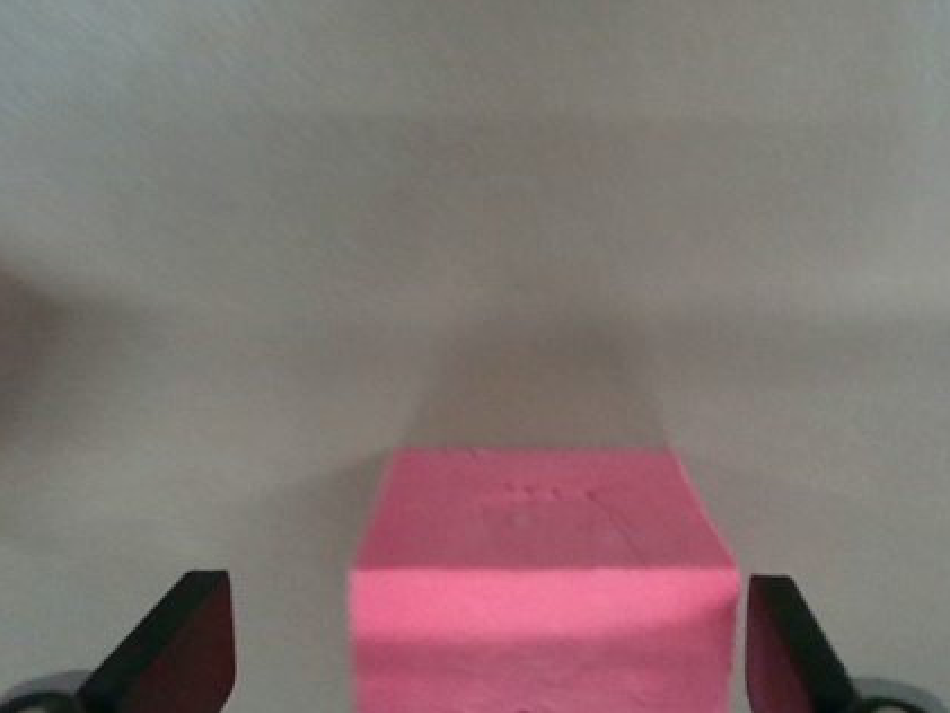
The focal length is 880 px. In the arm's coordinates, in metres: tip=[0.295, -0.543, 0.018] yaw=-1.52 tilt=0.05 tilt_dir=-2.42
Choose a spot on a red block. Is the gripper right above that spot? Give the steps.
Red block: at (542, 635)
Where the gripper would land: (489, 624)
Error right in the image ≈ 0.010 m
Error up in the image ≈ 0.014 m
Image right, in the arm's axes = (cos(yaw), sin(yaw)) = (cos(-1.52), sin(-1.52)) = (0.051, -0.999)
Image up, in the arm's axes = (-sin(yaw), cos(yaw)) = (0.999, 0.051)
Move = error right * image right + error up * image up = 0.010 * (0.051, -0.999) + 0.014 * (0.999, 0.051) = (0.014, -0.009) m
New position = tip + move = (0.295, -0.543) + (0.014, -0.009) = (0.309, -0.552) m
Distance to move = sqrt(0.014^2 + (-0.009)^2) = 0.017 m
Lined up (within 0.02 m)? 0.017 < 0.02, so yes
